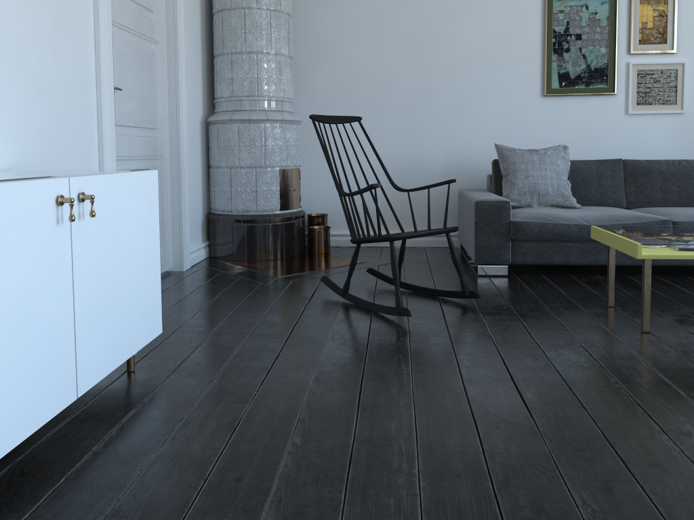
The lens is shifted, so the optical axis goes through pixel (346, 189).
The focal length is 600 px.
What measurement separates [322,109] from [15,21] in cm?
284

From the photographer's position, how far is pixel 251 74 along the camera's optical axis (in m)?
4.31

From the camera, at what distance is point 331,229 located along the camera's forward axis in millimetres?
4964

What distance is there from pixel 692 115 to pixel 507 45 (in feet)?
5.05

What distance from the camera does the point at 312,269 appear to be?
399 centimetres

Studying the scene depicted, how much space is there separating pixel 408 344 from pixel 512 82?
295cm

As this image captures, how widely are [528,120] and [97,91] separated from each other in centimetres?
327

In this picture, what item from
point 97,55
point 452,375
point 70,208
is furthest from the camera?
point 97,55

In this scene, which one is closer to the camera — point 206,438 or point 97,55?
point 206,438

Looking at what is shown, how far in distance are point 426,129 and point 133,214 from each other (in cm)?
321

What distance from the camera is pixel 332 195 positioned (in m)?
4.95

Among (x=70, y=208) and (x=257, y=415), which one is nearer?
(x=70, y=208)

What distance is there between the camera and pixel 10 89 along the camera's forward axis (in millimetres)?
2231

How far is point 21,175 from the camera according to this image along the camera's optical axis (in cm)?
313

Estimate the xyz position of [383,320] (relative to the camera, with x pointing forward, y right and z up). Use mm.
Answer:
(2793, 170, -617)

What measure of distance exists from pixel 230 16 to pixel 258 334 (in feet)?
8.48

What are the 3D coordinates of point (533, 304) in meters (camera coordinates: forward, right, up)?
(3.06, 0.95, -0.59)

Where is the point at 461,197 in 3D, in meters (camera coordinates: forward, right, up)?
(4.44, 0.85, -0.06)

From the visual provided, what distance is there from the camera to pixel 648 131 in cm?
471

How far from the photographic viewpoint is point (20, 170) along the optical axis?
132 inches

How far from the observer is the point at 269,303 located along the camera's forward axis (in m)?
3.12

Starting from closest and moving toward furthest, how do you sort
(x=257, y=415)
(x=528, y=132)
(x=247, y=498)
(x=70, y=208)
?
(x=247, y=498) < (x=70, y=208) < (x=257, y=415) < (x=528, y=132)

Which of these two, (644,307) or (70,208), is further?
(644,307)
